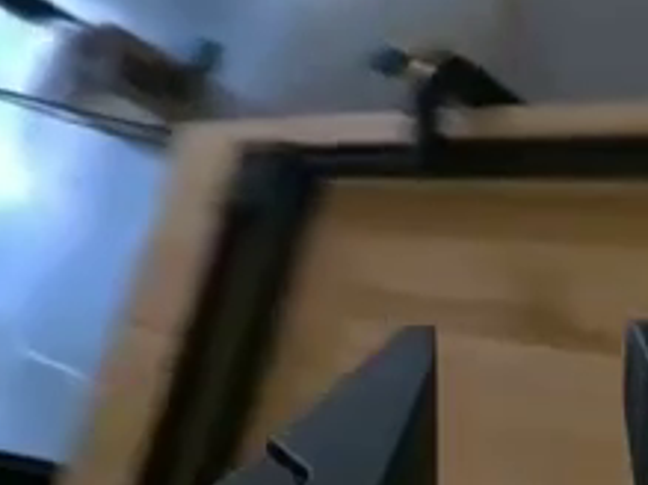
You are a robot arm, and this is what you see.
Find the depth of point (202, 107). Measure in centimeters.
249.4
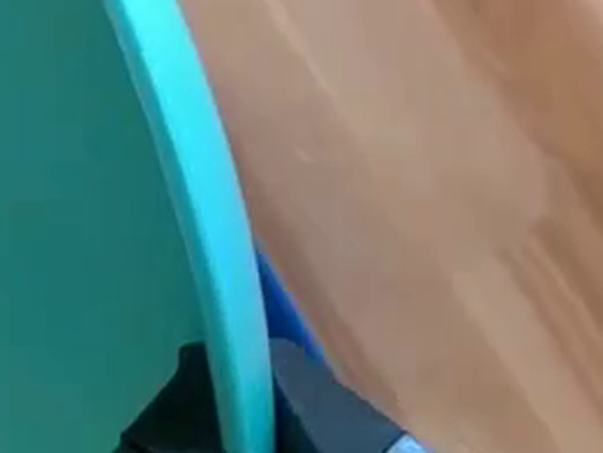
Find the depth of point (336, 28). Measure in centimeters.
26.4
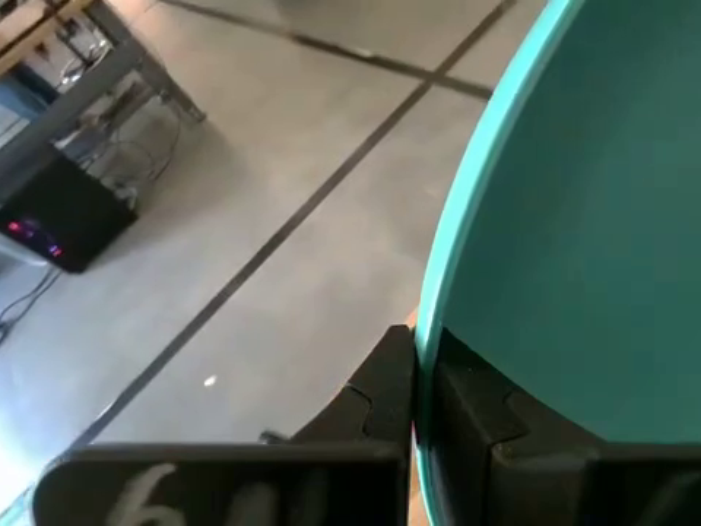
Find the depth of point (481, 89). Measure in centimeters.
202.8
